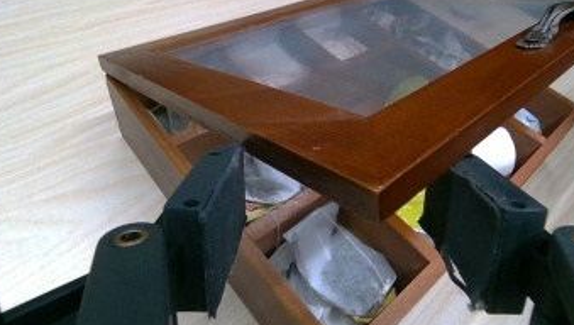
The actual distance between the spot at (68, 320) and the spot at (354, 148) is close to 0.062 metres.
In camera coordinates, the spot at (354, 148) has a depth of 0.082 metres.
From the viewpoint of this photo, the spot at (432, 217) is 0.093 metres away.
